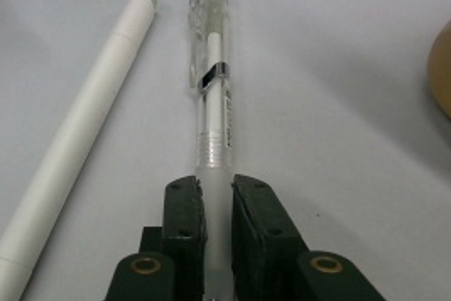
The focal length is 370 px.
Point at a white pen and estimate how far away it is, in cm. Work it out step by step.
Location: (71, 149)
Edge pixels: (37, 168), (71, 186)
Span in pixels = sqrt((71 - 37)^2 + (186 - 168)^2) = 38 px
Real span ≈ 1.2 cm
Distance from the camera = focal length * real span / span in pixels = 370 * 1.2 / 38 = 11.7 cm
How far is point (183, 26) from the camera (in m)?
0.154
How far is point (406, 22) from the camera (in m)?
0.142
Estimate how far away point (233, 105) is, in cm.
13.1
